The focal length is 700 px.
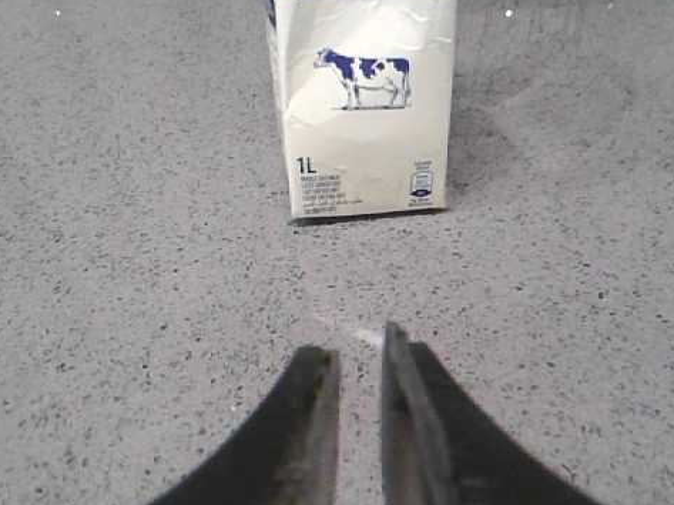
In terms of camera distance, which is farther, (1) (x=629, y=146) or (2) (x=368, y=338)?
(1) (x=629, y=146)

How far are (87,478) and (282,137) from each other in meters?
0.150

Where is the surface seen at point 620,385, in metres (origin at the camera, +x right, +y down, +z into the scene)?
(0.104, 0.049, 0.255)

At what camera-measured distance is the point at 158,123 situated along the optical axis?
408mm

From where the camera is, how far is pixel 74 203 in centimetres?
35.7

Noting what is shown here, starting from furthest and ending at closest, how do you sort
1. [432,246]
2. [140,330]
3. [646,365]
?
[432,246]
[140,330]
[646,365]

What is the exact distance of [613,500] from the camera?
0.737 feet

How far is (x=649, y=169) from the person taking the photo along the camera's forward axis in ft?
1.138

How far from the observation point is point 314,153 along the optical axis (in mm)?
301

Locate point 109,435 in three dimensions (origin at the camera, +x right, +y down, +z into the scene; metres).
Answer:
(-0.081, 0.065, 0.256)

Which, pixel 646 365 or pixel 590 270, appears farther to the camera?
pixel 590 270

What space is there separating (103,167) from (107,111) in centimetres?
5.8

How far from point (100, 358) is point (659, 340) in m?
0.218

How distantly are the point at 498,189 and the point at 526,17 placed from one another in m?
0.197

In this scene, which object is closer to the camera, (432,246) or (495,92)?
(432,246)

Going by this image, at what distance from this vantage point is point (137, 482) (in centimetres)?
24.2

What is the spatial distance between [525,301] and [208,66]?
27.2 cm

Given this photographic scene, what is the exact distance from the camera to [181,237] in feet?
1.091

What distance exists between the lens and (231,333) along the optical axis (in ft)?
0.942

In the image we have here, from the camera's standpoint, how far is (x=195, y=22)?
50.6cm

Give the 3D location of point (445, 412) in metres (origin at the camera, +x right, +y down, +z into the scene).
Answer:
(0.014, 0.021, 0.092)

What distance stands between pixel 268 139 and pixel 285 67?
115mm

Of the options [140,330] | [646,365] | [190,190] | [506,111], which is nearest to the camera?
[646,365]
